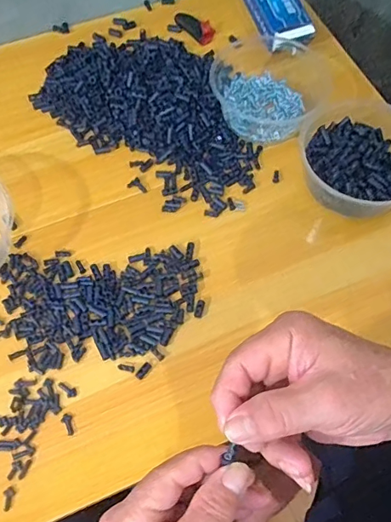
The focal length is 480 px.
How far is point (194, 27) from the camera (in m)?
0.652
